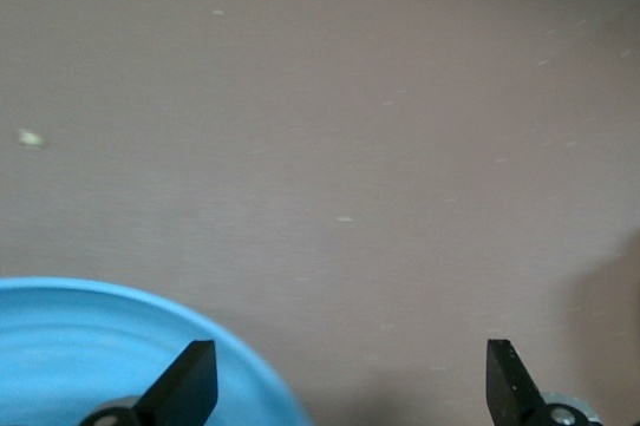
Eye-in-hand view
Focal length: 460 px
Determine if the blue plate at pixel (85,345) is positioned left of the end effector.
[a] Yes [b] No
a
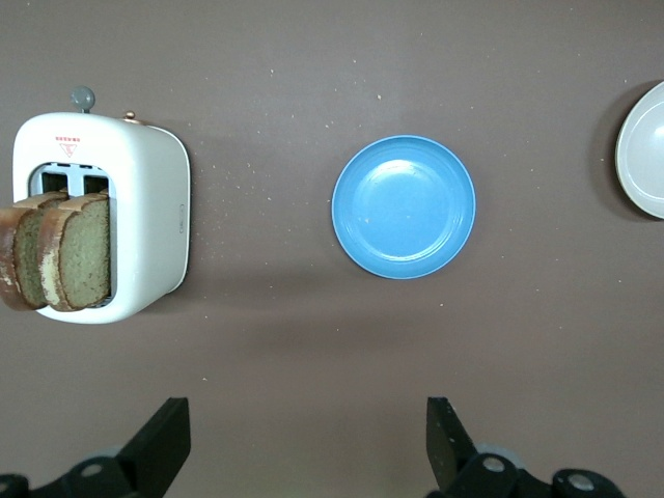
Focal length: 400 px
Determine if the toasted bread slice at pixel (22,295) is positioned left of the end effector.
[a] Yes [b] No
a
